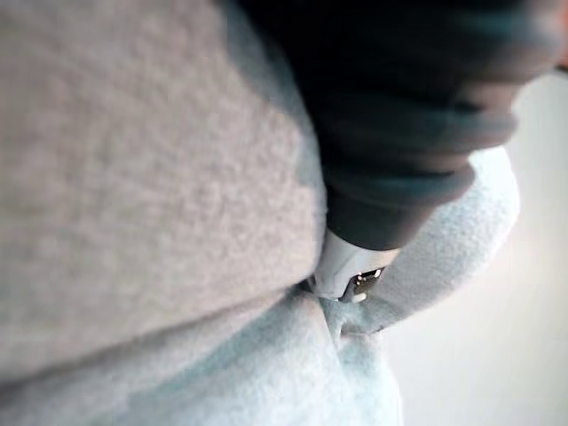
[INFO] camera-nearest of the spot at pixel <443, 256> and the cushion at <134, 177>: The cushion at <134, 177>
[INFO] camera-nearest of the spot at pixel <51, 213> and the spot at pixel <300, 185>: The spot at pixel <51, 213>
[INFO] camera-nearest of the spot at pixel <416, 55> and the spot at pixel <489, 217>: The spot at pixel <416, 55>
